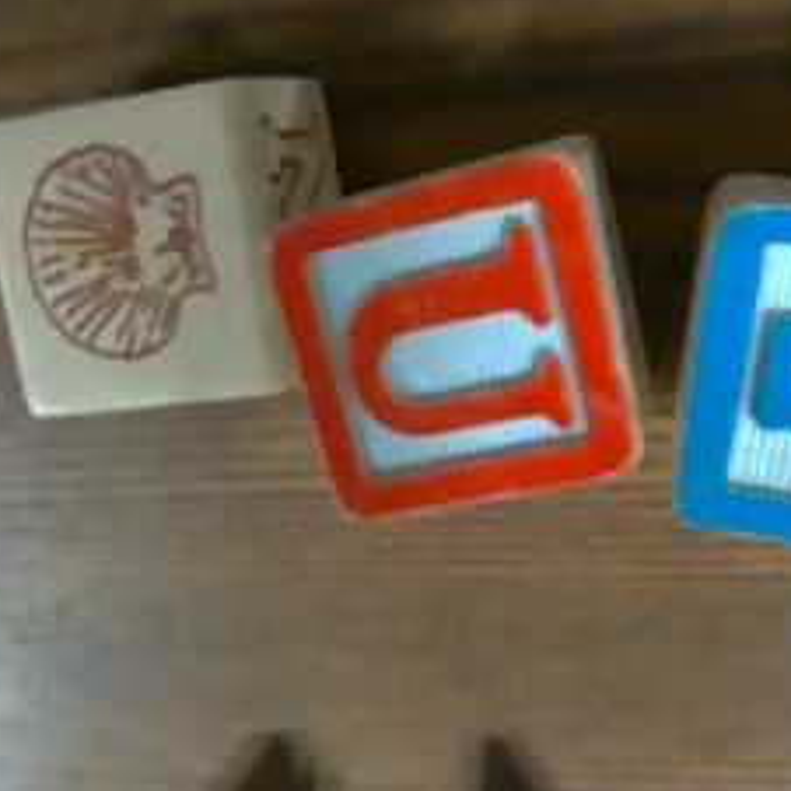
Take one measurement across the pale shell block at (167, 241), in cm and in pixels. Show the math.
Actual size ≈ 3.1 cm
Edges: (141, 94), (197, 401)
Apparent size = √((197 − 141)² + (401 − 94)²) = 312 px
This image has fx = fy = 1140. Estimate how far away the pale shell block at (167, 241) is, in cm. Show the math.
Distance = focal length × actual size ÷ apparent size = 1140 × 3.1 ÷ 312 = 11.3 cm
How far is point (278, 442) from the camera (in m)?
0.14
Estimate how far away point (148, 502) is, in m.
0.15
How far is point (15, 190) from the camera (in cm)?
11.6
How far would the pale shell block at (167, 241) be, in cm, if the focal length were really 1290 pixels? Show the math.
Distance = focal length × actual size ÷ apparent size = 1290 × 3.1 ÷ 312 = 12.8 cm
